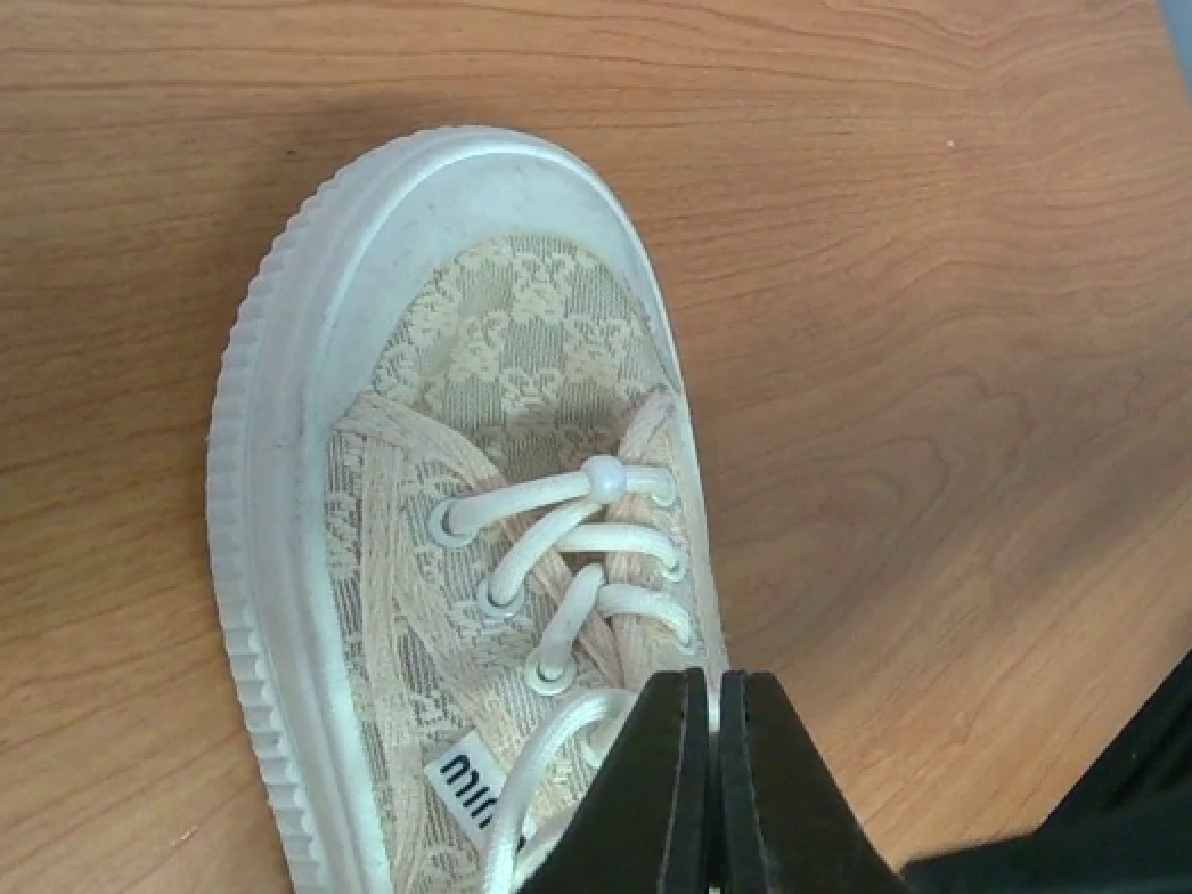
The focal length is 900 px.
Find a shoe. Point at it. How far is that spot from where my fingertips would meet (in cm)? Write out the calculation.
Where the fingertips would meet: at (716, 727), depth ≈ 9.5 cm
Shoe: at (456, 525), depth ≈ 16.1 cm
Ahead = object depth - fingertip depth = 16.1 - 9.5 = 6.6 cm
Right of the fingertips ≈ -4.6 cm
Down from the fingertips ≈ -1.3 cm
Total distance = √(ahead² + right² + down²) = √(6.6² + (-4.6)² + (-1.3)²) = 8.1 cm
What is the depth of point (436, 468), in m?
0.163
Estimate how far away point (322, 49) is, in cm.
21.6
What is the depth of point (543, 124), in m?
0.251
